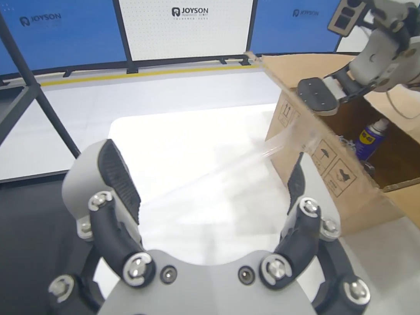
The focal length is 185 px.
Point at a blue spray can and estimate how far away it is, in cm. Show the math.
Location: (372, 137)
Endpoints: (361, 132), (379, 144)
Span in pixels = √((379 - 361)² + (144 - 132)²) = 22 px
Real span ≈ 4.2 cm
Distance from the camera = focal length · real span / span in pixels = 185 · 4.2 / 22 = 35.3 cm
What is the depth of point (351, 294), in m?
0.060
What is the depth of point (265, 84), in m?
2.178
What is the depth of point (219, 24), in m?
2.155
